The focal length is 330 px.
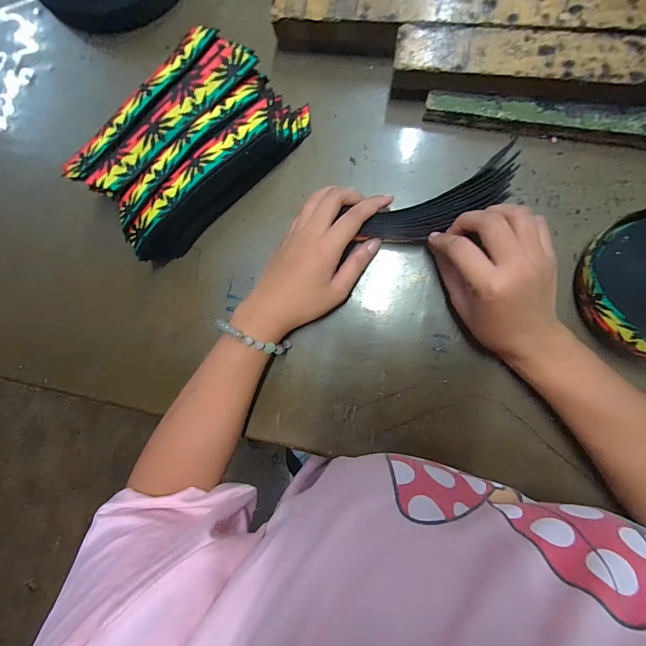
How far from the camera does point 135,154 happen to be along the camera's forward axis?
28.7 cm

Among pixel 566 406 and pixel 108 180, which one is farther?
pixel 108 180

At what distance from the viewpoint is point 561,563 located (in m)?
0.178

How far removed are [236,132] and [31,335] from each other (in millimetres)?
448

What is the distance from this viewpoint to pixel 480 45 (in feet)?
0.886

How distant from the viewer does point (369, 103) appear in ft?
1.064

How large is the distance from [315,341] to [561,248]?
0.240 meters

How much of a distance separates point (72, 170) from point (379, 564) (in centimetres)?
38.0

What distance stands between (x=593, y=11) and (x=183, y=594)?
49.1 cm

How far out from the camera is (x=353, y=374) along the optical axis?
0.323 metres

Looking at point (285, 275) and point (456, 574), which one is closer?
point (456, 574)

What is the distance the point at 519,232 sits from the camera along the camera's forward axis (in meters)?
0.235

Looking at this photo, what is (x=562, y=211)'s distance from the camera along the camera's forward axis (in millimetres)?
300

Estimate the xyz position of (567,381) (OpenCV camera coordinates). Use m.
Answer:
(0.187, 0.045, 0.254)

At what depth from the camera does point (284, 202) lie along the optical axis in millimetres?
330

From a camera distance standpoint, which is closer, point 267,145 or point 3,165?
point 267,145

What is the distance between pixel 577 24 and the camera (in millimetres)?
259

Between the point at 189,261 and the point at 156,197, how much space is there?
0.071m

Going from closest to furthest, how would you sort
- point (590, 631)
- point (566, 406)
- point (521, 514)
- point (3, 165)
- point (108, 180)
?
point (590, 631) < point (521, 514) < point (566, 406) < point (108, 180) < point (3, 165)

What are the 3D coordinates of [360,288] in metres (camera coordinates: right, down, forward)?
(0.037, -0.033, 0.320)

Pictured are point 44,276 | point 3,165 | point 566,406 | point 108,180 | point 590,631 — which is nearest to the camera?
point 590,631

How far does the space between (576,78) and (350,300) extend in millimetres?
250

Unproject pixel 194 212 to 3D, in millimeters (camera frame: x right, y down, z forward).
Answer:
(-122, -104, 314)
